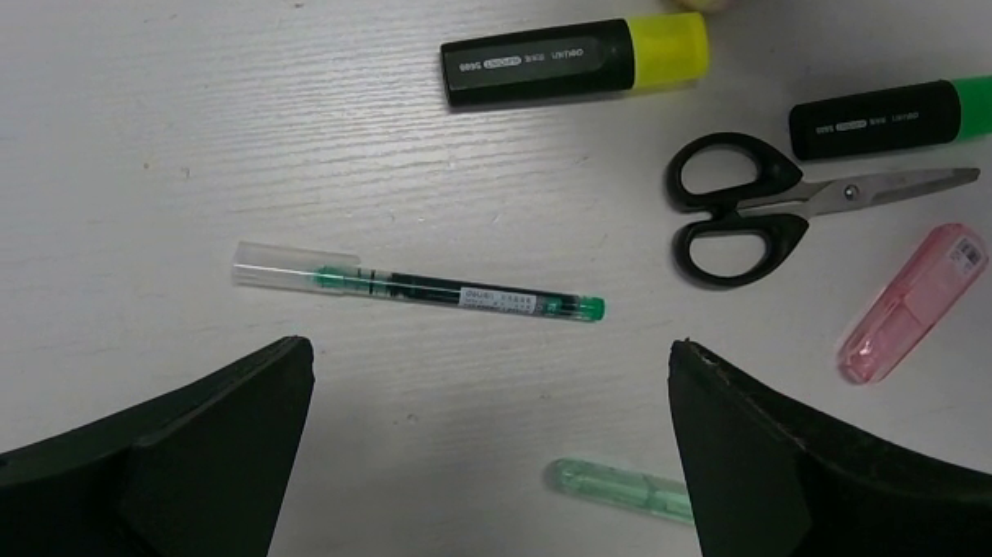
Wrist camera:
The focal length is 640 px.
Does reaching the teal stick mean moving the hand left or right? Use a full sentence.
In the photo, the teal stick is found to the right of the gripper.

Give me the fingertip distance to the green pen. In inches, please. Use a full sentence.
The gap from the gripper tips to the green pen is around 4.0 inches.

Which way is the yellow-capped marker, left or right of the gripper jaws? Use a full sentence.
In the photo, the yellow-capped marker is found to the right of the gripper.

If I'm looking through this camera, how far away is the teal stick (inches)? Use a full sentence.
By my estimate, the teal stick is 9.9 inches from the camera.

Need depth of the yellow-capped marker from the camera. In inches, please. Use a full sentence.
The z-distance from the camera to the yellow-capped marker is 9.6 inches.

